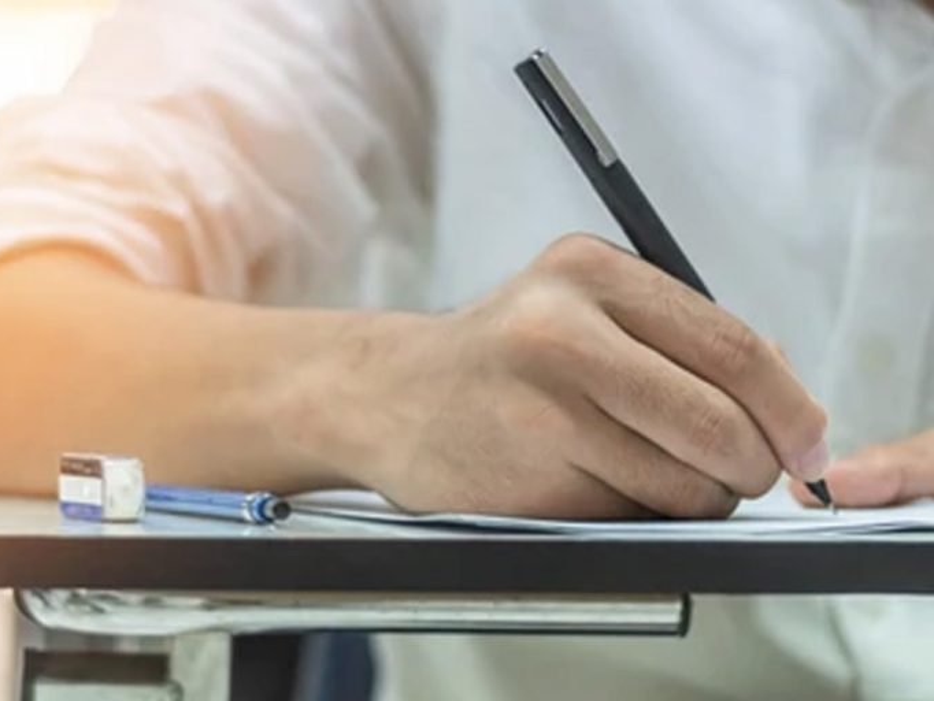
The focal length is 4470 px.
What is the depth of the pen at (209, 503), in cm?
104.7
